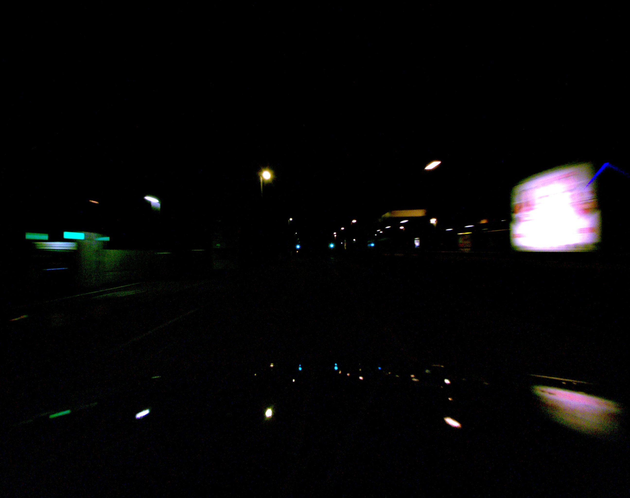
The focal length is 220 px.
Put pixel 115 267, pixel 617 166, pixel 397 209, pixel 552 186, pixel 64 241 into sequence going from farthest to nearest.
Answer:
1. pixel 617 166
2. pixel 397 209
3. pixel 115 267
4. pixel 64 241
5. pixel 552 186

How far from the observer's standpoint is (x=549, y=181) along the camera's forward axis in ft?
14.6

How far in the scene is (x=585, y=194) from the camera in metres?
3.86

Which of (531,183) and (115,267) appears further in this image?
(115,267)

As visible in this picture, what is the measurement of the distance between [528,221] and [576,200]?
934 mm

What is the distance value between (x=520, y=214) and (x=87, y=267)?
13913mm

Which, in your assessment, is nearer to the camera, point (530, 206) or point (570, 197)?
point (570, 197)

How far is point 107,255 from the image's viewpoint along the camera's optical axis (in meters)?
10.4

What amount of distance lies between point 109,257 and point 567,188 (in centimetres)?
1597

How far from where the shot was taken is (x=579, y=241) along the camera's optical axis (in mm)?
4009

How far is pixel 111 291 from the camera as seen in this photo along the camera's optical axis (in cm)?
887

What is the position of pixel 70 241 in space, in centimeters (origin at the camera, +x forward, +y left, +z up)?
(799, 888, 35)

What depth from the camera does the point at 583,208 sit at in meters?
3.89

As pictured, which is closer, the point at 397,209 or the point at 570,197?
the point at 570,197

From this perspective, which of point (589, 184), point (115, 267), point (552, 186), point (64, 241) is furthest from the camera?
point (115, 267)

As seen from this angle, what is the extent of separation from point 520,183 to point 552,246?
154cm

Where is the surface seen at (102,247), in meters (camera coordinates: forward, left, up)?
(8.57, 8.29, 0.15)

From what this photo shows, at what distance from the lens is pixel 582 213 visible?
3.93m

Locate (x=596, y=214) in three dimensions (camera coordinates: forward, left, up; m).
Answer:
(3.77, -4.77, 0.63)

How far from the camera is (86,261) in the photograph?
8.45 meters

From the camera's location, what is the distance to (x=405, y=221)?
601 inches

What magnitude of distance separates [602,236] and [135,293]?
12830 millimetres

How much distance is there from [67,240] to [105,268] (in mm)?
2848
